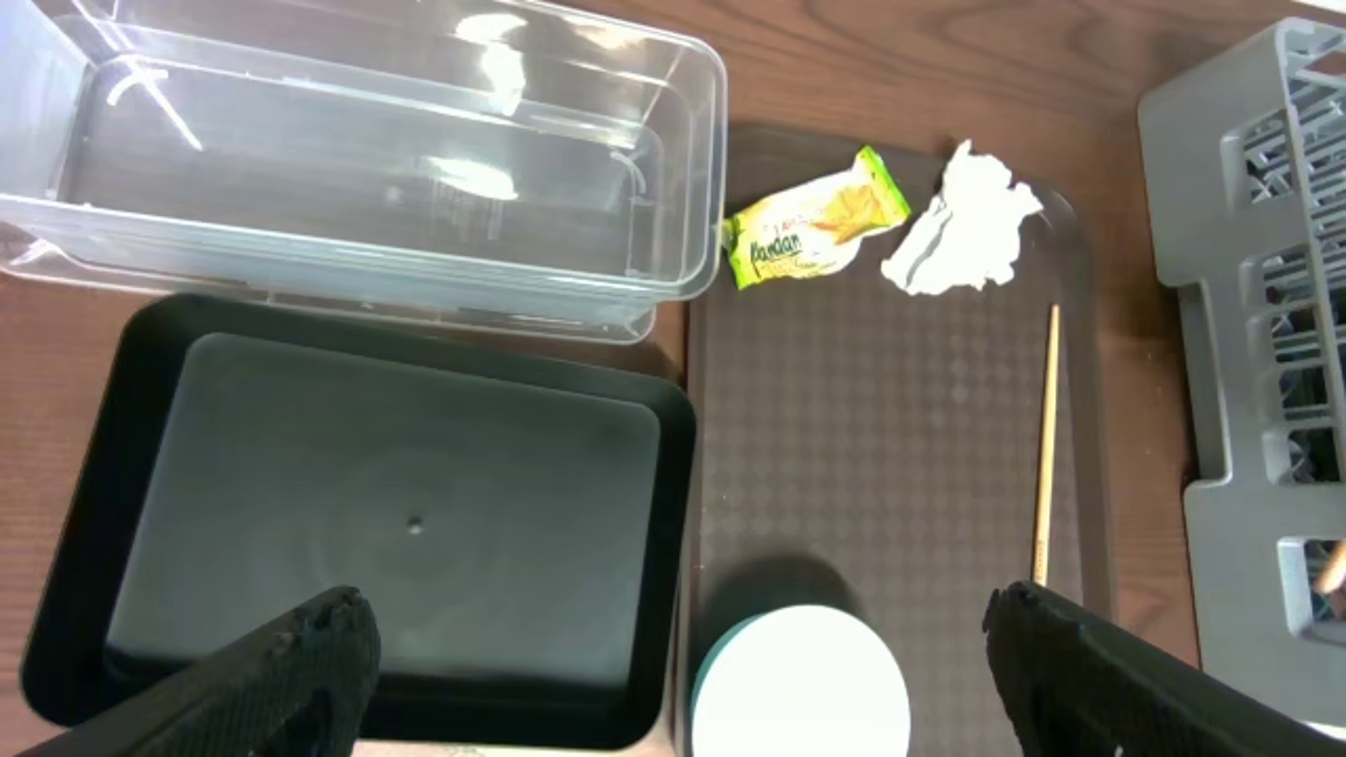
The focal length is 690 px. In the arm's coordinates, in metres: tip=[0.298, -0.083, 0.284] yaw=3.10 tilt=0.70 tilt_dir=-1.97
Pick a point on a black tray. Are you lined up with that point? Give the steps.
Black tray: at (446, 474)
Spot straight below the gripper: (520, 539)
Error right in the picture ≈ -0.040 m
Error up in the picture ≈ 0.033 m
Picture right, in the arm's axes = (cos(yaw), sin(yaw)) = (cos(3.10), sin(3.10)) = (-0.999, 0.042)
Picture up, in the arm's axes = (-sin(yaw), cos(yaw)) = (-0.042, -0.999)
Move = error right × picture right + error up × picture up = -0.040 × (-0.999, 0.042) + 0.033 × (-0.042, -0.999) = (0.039, -0.035) m
Goal = tip + move = (0.298, -0.083) + (0.039, -0.035) = (0.337, -0.118) m
Distance to move = √(0.039² + (-0.035)²) = 0.052 m
Lined up (within 0.02 m)? 0.052 ≥ 0.02, so no
